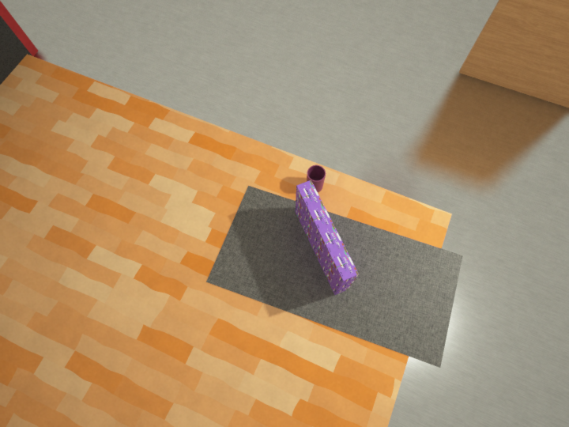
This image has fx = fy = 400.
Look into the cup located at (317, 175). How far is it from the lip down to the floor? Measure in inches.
2.8in

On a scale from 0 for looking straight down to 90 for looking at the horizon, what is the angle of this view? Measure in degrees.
22 deg

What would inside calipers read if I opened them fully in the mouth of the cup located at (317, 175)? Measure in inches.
1.8in

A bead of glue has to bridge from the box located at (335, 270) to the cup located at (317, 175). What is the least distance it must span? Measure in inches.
1.8in

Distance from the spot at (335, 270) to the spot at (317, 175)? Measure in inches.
13.1in

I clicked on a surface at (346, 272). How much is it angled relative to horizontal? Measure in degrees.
0 deg

